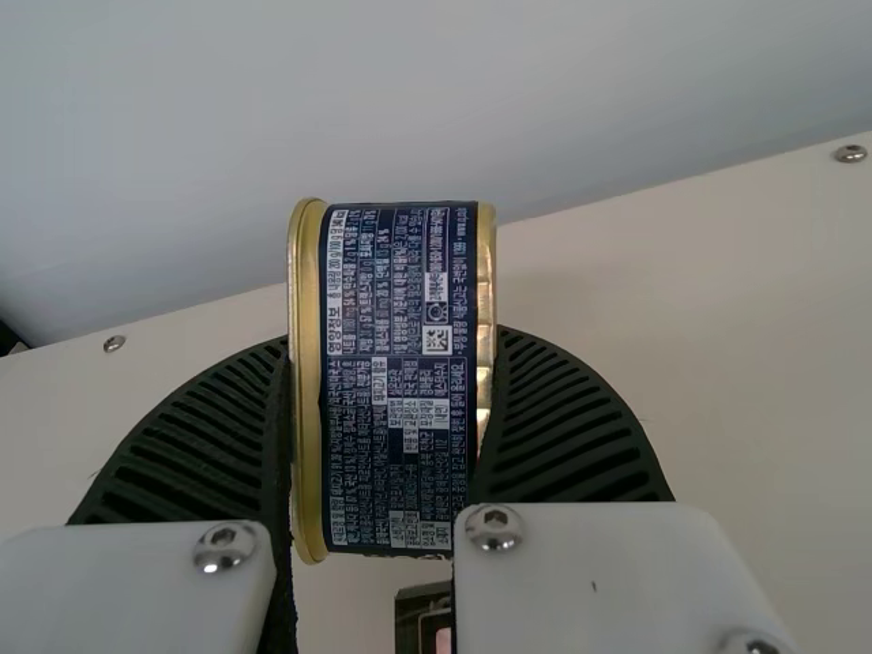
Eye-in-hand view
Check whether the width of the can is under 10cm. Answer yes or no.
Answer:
Yes.
